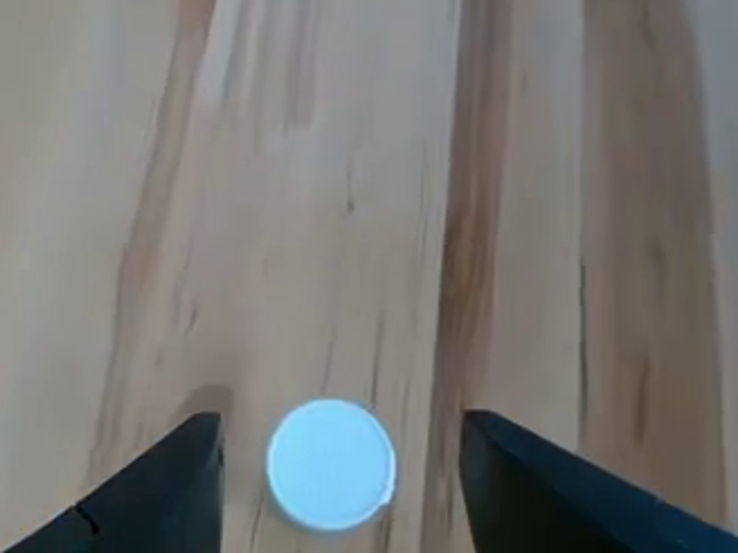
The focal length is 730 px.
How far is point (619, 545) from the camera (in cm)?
6.6
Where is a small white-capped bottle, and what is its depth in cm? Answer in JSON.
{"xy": [331, 464], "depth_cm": 14.7}
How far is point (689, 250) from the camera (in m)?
0.23
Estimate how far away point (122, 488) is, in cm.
7.9
